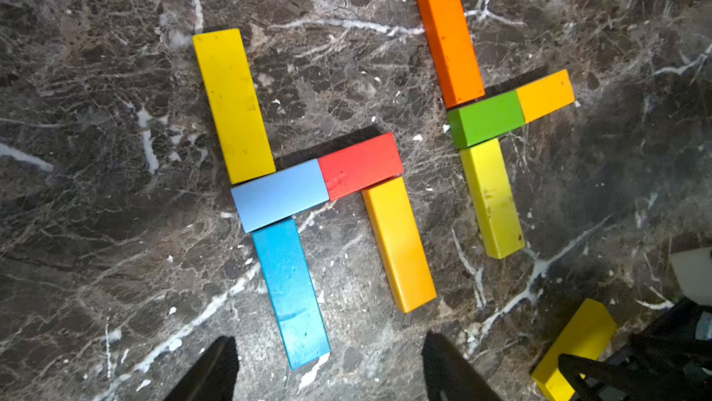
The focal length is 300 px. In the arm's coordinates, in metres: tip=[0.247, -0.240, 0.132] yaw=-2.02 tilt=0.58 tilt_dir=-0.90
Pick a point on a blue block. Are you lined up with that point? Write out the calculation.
Blue block: pixel (278, 248)
Where the gripper would land: (283, 270)
Gap right in the picture ≈ -0.003 m
Gap up in the picture ≈ 0.013 m
Picture right, in the arm's axes = (cos(yaw), sin(yaw)) = (cos(-2.02), sin(-2.02)) = (-0.434, -0.901)
Picture up, in the arm's axes = (-sin(yaw), cos(yaw)) = (0.901, -0.434)
Move = gap right × picture right + gap up × picture up = -0.003 × (-0.434, -0.901) + 0.013 × (0.901, -0.434) = (0.013, -0.003) m
Goal = tip + move = (0.247, -0.240) + (0.013, -0.003) = (0.260, -0.243) m
Length of the move = √(0.013² + (-0.003)²) = 0.013 m
Lined up (within 0.02 m)? 0.013 < 0.02, so yes
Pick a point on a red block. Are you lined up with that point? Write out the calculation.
Red block: pixel (366, 163)
Where the gripper would land: (283, 270)
Gap right in the picture ≈ 0.059 m
Gap up in the picture ≈ 0.067 m
Picture right, in the arm's axes = (cos(yaw), sin(yaw)) = (cos(-2.02), sin(-2.02)) = (-0.434, -0.901)
Picture up, in the arm's axes = (-sin(yaw), cos(yaw)) = (0.901, -0.434)
Move = gap right × picture right + gap up × picture up = 0.059 × (-0.434, -0.901) + 0.067 × (0.901, -0.434) = (0.035, -0.082) m
Goal = tip + move = (0.247, -0.240) + (0.035, -0.082) = (0.282, -0.322) m
Length of the move = √(0.035² + (-0.082)²) = 0.089 m
Lined up (within 0.02 m)? 0.089 ≥ 0.02, so no
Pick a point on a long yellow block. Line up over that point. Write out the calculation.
Long yellow block: pixel (220, 53)
Where the gripper would land: (283, 270)
Gap right in the picture ≈ -0.040 m
Gap up in the picture ≈ 0.131 m
Picture right, in the arm's axes = (cos(yaw), sin(yaw)) = (cos(-2.02), sin(-2.02)) = (-0.434, -0.901)
Picture up, in the arm's axes = (-sin(yaw), cos(yaw)) = (0.901, -0.434)
Move = gap right × picture right + gap up × picture up = -0.040 × (-0.434, -0.901) + 0.131 × (0.901, -0.434) = (0.135, -0.021) m
Goal = tip + move = (0.247, -0.240) + (0.135, -0.021) = (0.382, -0.261) m
Length of the move = √(0.135² + (-0.021)²) = 0.137 m
Lined up already (within 0.02 m)? 0.137 ≥ 0.02, so no
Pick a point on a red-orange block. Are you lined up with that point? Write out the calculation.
Red-orange block: pixel (439, 0)
Where the gripper would land: (283, 270)
Gap right in the picture ≈ 0.121 m
Gap up in the picture ≈ 0.187 m
Picture right, in the arm's axes = (cos(yaw), sin(yaw)) = (cos(-2.02), sin(-2.02)) = (-0.434, -0.901)
Picture up, in the arm's axes = (-sin(yaw), cos(yaw)) = (0.901, -0.434)
Move = gap right × picture right + gap up × picture up = 0.121 × (-0.434, -0.901) + 0.187 × (0.901, -0.434) = (0.116, -0.190) m
Goal = tip + move = (0.247, -0.240) + (0.116, -0.190) = (0.363, -0.430) m
Length of the move = √(0.116² + (-0.190)²) = 0.223 m
Lined up (within 0.02 m)? 0.223 ≥ 0.02, so no
